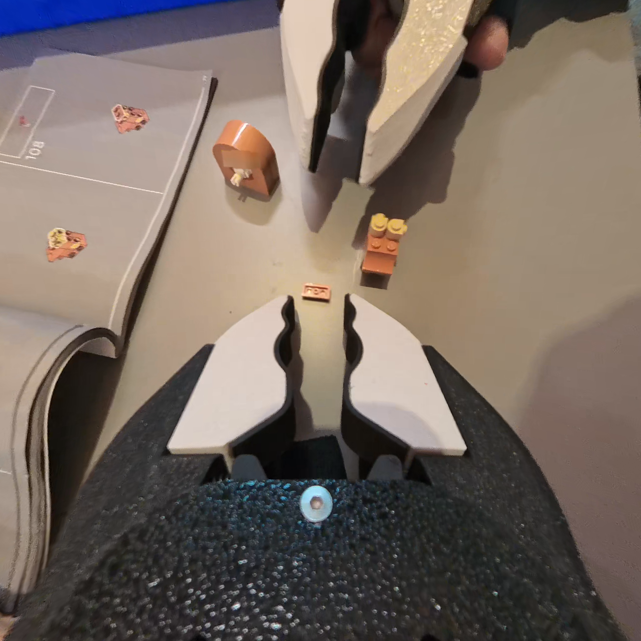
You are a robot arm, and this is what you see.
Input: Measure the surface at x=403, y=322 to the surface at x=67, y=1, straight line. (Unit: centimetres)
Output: around 31.1 centimetres
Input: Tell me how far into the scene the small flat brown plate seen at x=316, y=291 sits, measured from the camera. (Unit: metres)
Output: around 0.156 metres
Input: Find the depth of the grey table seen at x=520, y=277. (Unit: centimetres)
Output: around 16.0 centimetres
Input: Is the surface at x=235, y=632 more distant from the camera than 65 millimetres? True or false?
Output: false
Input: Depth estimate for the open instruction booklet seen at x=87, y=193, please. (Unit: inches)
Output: around 6.5 inches
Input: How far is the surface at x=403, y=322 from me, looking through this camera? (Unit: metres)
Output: around 0.154 metres
